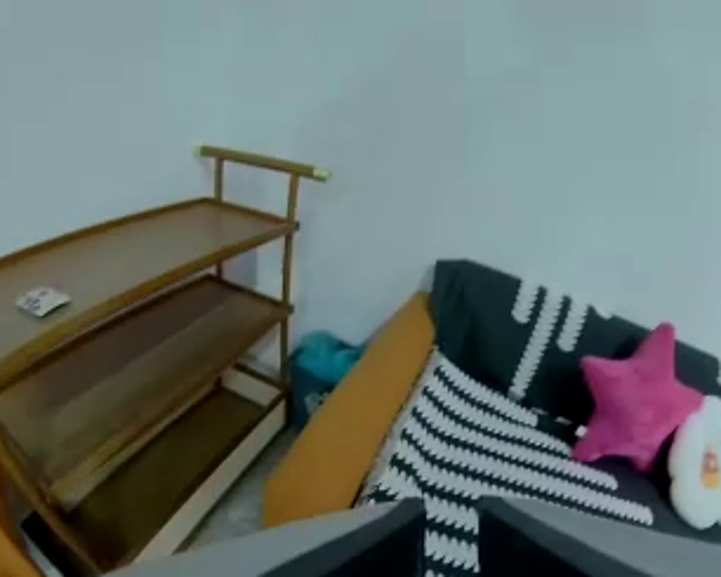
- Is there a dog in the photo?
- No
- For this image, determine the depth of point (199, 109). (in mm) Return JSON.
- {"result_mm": 868}
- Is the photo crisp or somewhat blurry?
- Somewhat blurry
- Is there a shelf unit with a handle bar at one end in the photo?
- Yes
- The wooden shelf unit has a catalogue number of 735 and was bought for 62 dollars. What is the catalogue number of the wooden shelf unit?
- 735
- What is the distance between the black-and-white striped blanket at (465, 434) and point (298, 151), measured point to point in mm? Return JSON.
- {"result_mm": 774}
